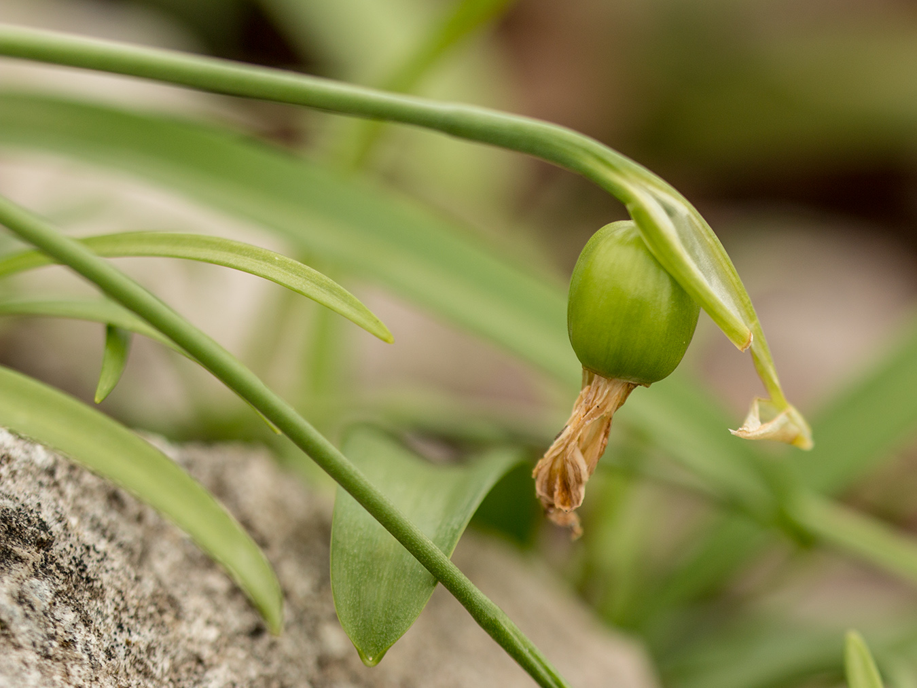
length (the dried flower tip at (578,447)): 0.5 inches
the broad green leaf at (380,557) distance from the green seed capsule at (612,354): 1.1 inches
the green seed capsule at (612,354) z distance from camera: 3.9 inches
